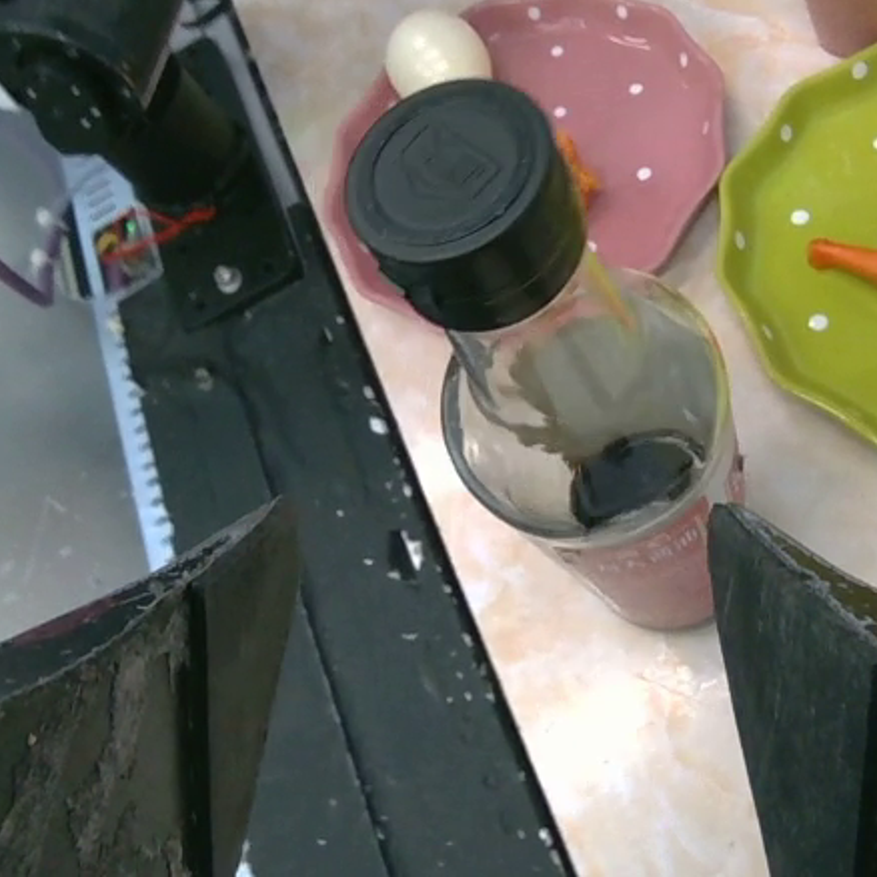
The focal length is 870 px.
Q1. Pulling the bottle located at (585, 391) to centre it in the picture: is the trailing edge its left or right side?
A1. Right

Q2. If the camera swivels sideways, in which direction, right or left, is the bottle located at (585, 391) lost before it is ever centred?
A2. Left

